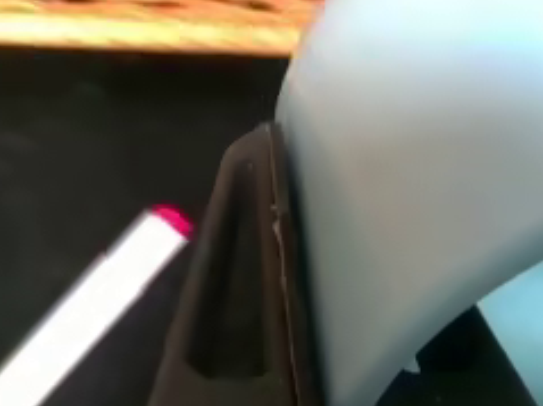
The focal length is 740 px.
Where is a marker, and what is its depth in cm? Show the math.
Position in the image: (112, 282)
Edge pixels: (12, 352), (53, 388)
Span in pixels = sqrt((53 - 12)**2 + (388 - 352)**2) = 55 px
Physical span ~ 2.0 cm
Depth = focal length * physical span / span in pixels = 740 * 2.0 / 55 = 26.9 cm
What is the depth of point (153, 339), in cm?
27.9
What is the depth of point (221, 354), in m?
0.08
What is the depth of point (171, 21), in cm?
24.2
